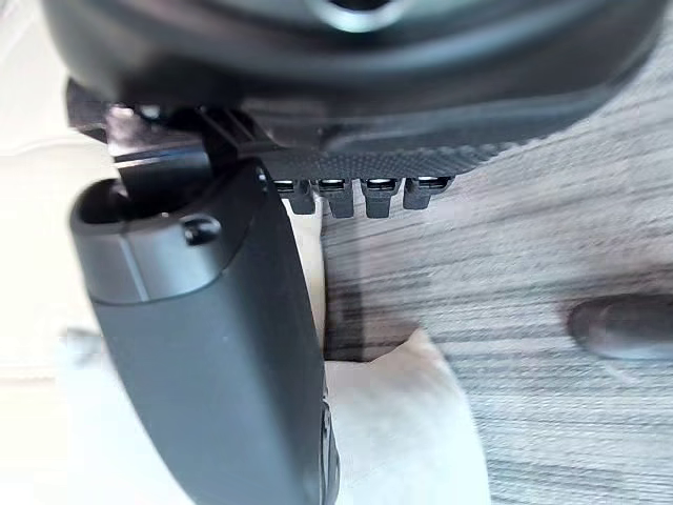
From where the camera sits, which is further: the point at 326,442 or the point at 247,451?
the point at 326,442

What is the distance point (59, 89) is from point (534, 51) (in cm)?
36.1

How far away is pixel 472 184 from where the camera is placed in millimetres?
457

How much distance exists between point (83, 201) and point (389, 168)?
0.207 feet

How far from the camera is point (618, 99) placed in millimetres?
384

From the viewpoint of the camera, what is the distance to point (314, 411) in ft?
0.256

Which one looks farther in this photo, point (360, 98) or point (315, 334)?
point (315, 334)

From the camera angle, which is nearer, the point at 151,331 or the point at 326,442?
the point at 151,331

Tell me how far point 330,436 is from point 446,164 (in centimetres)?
8.0

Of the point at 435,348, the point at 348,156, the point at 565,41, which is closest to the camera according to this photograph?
the point at 565,41

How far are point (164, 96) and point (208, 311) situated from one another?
0.035 metres

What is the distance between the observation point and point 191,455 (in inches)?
2.41

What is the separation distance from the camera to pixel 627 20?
0.048m

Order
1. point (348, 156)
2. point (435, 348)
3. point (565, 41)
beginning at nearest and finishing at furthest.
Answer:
point (565, 41)
point (348, 156)
point (435, 348)

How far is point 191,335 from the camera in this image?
52 millimetres

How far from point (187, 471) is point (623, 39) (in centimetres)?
11.0

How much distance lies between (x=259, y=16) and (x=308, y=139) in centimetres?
2.1

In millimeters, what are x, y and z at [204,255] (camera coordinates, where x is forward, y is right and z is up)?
(48, -21, 0)

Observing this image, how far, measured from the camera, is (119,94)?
0.049m

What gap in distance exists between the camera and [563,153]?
1.326 ft

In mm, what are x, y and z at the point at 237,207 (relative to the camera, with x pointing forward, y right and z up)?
(54, -18, 9)

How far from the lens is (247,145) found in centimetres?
6.8

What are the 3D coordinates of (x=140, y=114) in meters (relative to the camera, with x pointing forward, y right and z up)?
(0.050, -0.032, 0.023)
